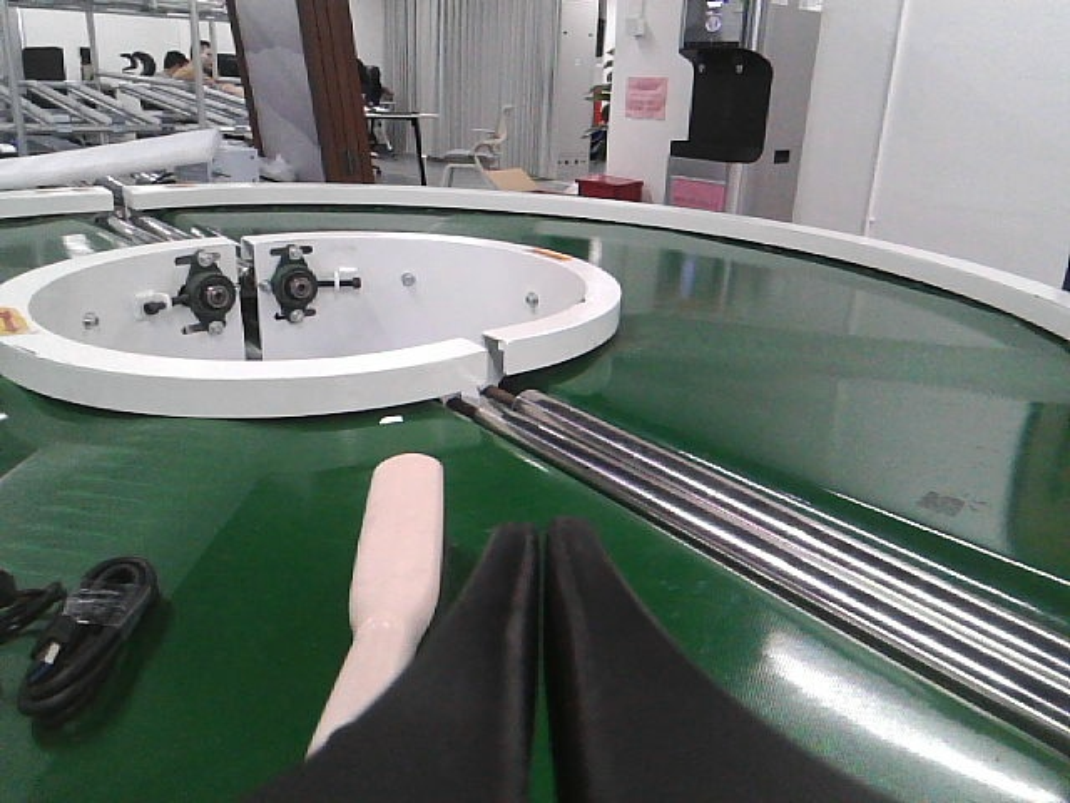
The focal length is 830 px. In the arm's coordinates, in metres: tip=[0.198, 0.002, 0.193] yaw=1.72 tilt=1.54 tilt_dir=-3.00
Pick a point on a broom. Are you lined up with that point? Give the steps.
Broom: at (393, 561)
Spot straight below the gripper: below the picture
Offset right in the picture ≈ -0.050 m
Offset up in the picture ≈ 0.197 m
Picture right, in the arm's axes = (cos(yaw), sin(yaw)) = (cos(1.72), sin(1.72)) = (-0.149, 0.989)
Picture up, in the arm's axes = (-sin(yaw), cos(yaw)) = (-0.989, -0.149)
Move = offset right × picture right + offset up × picture up = -0.050 × (-0.149, 0.989) + 0.197 × (-0.989, -0.149) = (-0.187, -0.079) m
Goal = tip + move = (0.198, 0.002) + (-0.187, -0.079) = (0.011, -0.077) m
Length of the move = √((-0.187)² + (-0.079)²) = 0.203 m
Lined up (within 0.02 m)? 0.203 ≥ 0.02, so no
